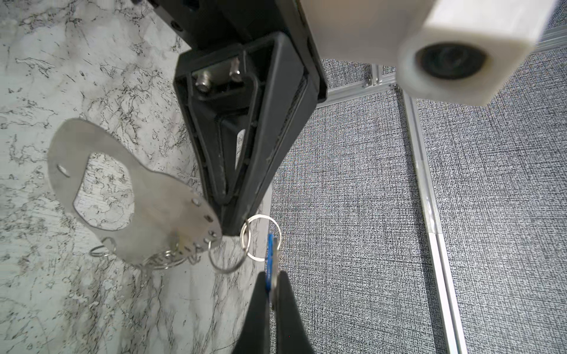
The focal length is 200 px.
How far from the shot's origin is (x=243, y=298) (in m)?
0.535

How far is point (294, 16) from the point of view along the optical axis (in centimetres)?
8.1

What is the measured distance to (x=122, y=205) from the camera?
304mm

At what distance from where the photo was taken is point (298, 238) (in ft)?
2.219

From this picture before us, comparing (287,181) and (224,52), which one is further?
(287,181)

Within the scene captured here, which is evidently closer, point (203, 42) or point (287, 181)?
point (203, 42)

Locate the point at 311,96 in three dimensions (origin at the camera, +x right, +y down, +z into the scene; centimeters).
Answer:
(2.0, -3.7, 10.6)

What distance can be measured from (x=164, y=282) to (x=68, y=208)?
0.186 meters

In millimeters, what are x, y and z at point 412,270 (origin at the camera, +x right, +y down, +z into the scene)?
(353, 242, 508)

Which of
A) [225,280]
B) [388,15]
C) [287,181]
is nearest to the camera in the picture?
[388,15]

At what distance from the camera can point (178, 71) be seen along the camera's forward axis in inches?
4.04

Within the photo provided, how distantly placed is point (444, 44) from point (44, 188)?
373 mm

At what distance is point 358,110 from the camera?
74.3cm

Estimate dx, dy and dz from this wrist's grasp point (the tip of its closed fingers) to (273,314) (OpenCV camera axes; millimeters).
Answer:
(0, 29, 22)

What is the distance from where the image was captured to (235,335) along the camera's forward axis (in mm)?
494

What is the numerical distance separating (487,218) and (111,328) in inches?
30.42

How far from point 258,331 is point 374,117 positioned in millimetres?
769

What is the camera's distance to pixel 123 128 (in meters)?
0.316

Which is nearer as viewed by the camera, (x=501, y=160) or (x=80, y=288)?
(x=80, y=288)

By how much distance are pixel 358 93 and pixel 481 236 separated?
0.536 metres

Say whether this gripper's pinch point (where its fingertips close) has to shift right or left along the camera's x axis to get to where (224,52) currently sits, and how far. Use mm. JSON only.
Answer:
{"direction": "left", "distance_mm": 21}

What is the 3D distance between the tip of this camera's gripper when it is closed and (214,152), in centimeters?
6.7

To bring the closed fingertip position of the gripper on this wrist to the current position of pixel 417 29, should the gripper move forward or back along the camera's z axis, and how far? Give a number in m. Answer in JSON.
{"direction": "back", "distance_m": 0.034}

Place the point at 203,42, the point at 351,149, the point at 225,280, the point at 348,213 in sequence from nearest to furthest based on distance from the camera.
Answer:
the point at 203,42 → the point at 225,280 → the point at 348,213 → the point at 351,149

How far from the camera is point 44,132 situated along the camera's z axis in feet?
0.783

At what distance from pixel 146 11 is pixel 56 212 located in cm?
35.2

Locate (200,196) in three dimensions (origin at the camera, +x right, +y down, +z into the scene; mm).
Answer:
(-33, 11, 89)
